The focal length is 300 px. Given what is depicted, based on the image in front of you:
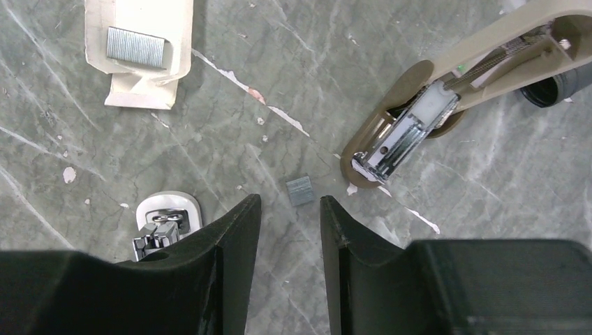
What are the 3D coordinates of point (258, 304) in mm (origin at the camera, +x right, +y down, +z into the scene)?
(-25, 82, 178)

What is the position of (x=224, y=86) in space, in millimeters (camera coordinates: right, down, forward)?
(-37, -38, 144)

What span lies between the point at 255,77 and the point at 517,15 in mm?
104

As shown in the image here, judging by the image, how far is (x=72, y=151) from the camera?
5.65 inches

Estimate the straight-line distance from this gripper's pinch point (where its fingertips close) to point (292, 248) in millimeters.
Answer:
35

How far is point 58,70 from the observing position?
5.27 inches

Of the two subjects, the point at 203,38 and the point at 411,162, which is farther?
the point at 411,162

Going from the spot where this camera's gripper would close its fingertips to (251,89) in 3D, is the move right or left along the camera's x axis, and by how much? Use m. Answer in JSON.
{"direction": "left", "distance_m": 0.018}

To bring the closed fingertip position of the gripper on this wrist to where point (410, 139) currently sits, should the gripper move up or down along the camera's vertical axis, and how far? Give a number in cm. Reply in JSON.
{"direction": "up", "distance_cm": 3.1}

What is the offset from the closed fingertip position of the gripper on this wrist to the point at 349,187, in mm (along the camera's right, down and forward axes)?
(32, -7, 16)

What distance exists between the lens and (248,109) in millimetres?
148

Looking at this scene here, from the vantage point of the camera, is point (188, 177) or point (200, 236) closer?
point (200, 236)

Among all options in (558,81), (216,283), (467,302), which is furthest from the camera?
(558,81)

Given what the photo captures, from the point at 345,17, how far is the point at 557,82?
3.92 inches

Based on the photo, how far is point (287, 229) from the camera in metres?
0.167

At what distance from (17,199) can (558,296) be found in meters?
0.202

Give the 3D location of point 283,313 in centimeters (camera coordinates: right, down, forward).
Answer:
(-1.1, 8.9, 18.2)

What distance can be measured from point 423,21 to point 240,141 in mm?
107

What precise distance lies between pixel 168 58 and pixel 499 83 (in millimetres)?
139

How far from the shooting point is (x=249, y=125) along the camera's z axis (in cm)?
15.0

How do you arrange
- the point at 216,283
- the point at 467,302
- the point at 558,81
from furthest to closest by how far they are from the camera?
the point at 558,81 > the point at 216,283 > the point at 467,302

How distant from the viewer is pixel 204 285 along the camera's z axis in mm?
65

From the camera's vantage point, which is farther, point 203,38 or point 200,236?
point 203,38

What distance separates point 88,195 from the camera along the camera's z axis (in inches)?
5.90

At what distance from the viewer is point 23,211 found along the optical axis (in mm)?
148

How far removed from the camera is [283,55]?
0.143 metres

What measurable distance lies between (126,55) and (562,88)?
19.2 cm
